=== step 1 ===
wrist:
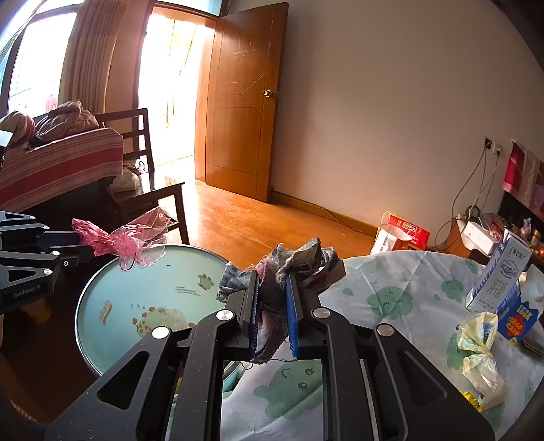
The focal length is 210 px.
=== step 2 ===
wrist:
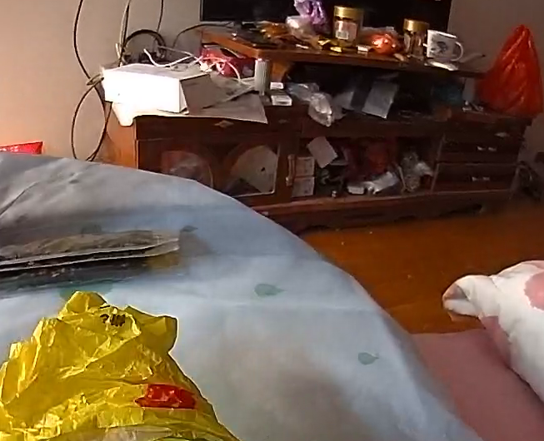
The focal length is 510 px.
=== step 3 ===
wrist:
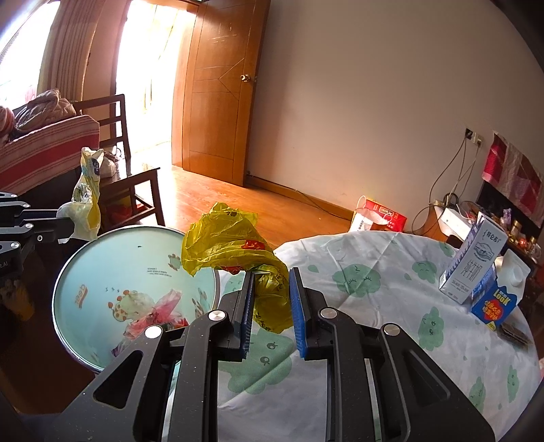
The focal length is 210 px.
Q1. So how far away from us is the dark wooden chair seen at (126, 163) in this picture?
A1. 96.5 cm

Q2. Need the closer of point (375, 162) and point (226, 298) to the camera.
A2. point (226, 298)

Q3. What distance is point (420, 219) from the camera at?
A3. 132.5 cm

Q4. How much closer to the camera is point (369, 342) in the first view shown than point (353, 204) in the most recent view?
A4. 151.5 cm

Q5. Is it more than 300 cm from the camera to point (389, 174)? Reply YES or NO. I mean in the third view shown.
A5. NO

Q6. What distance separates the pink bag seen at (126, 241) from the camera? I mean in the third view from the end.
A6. 13.9 cm

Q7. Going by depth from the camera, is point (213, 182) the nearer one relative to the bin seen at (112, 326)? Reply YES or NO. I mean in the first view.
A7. NO

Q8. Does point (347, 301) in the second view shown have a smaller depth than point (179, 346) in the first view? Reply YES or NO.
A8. NO

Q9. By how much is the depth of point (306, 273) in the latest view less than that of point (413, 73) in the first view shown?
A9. 68.5 cm

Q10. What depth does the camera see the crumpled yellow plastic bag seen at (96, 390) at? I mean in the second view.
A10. 12.6 cm

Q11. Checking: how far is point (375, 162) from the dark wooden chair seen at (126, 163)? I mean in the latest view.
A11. 164.1 cm

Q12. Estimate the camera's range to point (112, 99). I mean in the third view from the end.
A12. 102.7 cm

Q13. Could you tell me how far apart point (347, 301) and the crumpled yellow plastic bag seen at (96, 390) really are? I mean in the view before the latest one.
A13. 14.7 cm

